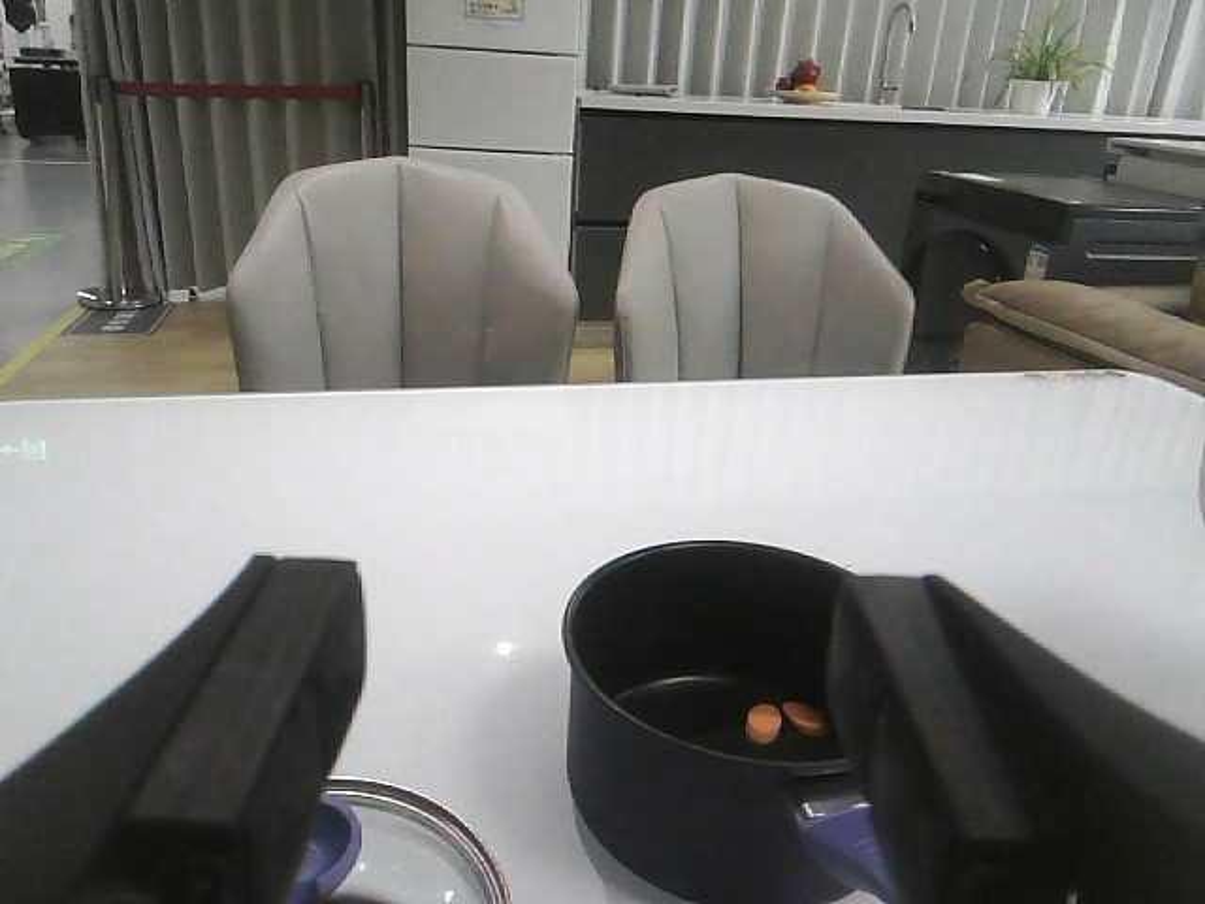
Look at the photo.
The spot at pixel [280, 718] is 27.4 cm above the table.
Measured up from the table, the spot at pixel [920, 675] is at 27.5 cm.
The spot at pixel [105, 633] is 0.0 cm above the table.
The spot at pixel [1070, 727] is 28.1 cm above the table.
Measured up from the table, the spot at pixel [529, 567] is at 0.0 cm.
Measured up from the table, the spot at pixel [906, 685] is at 27.5 cm.
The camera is 32.8 cm above the table.
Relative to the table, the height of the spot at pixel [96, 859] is 27.4 cm.
